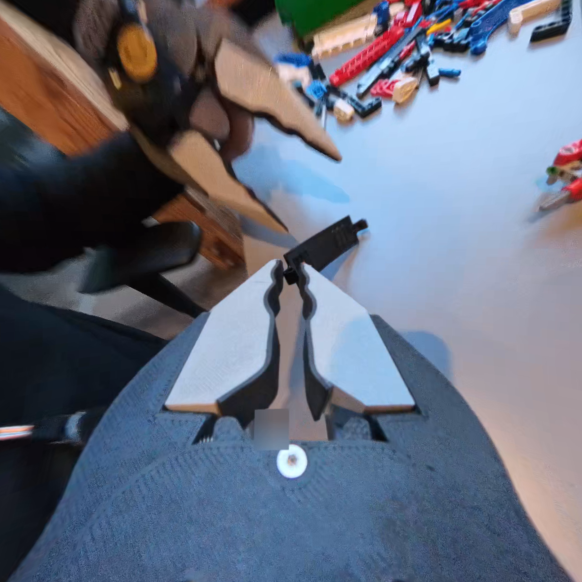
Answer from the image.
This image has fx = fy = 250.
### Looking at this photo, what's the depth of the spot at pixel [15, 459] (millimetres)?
154 millimetres.

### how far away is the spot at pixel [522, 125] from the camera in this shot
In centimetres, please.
18.7 centimetres.

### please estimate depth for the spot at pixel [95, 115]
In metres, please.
0.659 metres.

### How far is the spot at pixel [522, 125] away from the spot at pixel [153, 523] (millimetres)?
294 millimetres.

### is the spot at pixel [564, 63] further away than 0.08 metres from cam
Yes.

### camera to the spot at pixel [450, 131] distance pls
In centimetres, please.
21.3 centimetres.

